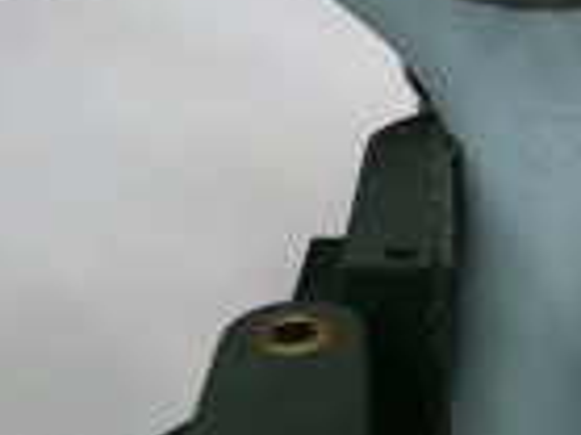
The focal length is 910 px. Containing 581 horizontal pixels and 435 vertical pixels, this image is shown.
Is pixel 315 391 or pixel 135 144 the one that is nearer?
pixel 315 391

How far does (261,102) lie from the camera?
438mm

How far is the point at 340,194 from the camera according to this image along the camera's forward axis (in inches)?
14.68

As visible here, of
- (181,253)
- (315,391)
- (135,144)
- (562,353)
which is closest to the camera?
(315,391)

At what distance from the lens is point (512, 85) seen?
0.084 meters

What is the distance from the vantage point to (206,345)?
313 mm

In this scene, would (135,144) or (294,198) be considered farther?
(135,144)

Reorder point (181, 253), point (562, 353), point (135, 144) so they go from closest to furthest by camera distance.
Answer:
point (562, 353)
point (181, 253)
point (135, 144)

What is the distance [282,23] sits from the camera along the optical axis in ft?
1.663

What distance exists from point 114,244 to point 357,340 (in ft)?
0.982

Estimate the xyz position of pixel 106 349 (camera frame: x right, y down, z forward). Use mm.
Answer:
(-57, 42, 315)

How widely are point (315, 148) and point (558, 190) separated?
32.2 centimetres

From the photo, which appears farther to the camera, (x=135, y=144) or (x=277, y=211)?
(x=135, y=144)

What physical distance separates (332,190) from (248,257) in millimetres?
50

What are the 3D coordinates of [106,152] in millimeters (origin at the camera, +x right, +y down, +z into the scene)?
(-76, -29, 411)

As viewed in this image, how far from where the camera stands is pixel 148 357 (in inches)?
12.25

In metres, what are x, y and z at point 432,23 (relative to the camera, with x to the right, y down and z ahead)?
(0.014, -0.019, 0.086)

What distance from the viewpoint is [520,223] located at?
8.4 centimetres

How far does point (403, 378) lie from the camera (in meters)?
0.073

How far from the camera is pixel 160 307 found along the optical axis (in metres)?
0.329

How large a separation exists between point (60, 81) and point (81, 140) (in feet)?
0.197
